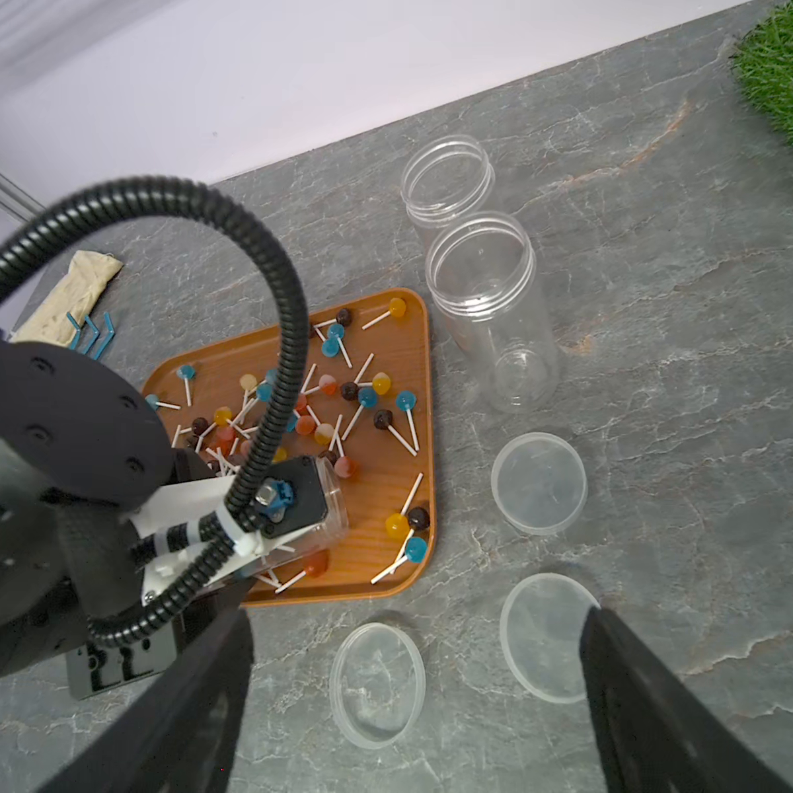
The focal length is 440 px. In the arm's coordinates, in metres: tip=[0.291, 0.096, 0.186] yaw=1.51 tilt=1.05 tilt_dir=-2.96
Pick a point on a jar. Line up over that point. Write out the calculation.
Jar: pixel (328, 512)
Where the gripper would land: (541, 660)
Offset right in the image ≈ -0.064 m
Offset up in the image ≈ 0.048 m
Image right, in the arm's axes = (cos(yaw), sin(yaw)) = (cos(1.51), sin(1.51)) = (0.061, 0.998)
Image up, in the arm's axes = (-sin(yaw), cos(yaw)) = (-0.998, 0.061)
Move = offset right · image right + offset up · image up = -0.064 · (0.061, 0.998) + 0.048 · (-0.998, 0.061) = (-0.052, -0.061) m
Target = tip + move = (0.291, 0.096) + (-0.052, -0.061) = (0.239, 0.035) m
Length of the move = √((-0.052)² + (-0.061)²) = 0.080 m
Lined up already (within 0.02 m)? 0.080 ≥ 0.02, so no
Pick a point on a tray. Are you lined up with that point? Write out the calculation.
Tray: pixel (392, 357)
Where the gripper would land: (541, 660)
Offset right in the image ≈ -0.089 m
Offset up in the image ≈ 0.196 m
Image right, in the arm's axes = (cos(yaw), sin(yaw)) = (cos(1.51), sin(1.51)) = (0.061, 0.998)
Image up, in the arm's axes = (-sin(yaw), cos(yaw)) = (-0.998, 0.061)
Move = offset right · image right + offset up · image up = -0.089 · (0.061, 0.998) + 0.196 · (-0.998, 0.061) = (-0.201, -0.077) m
Target = tip + move = (0.291, 0.096) + (-0.201, -0.077) = (0.090, 0.019) m
Length of the move = √((-0.201)² + (-0.077)²) = 0.215 m
Lined up (within 0.02 m)? 0.215 ≥ 0.02, so no
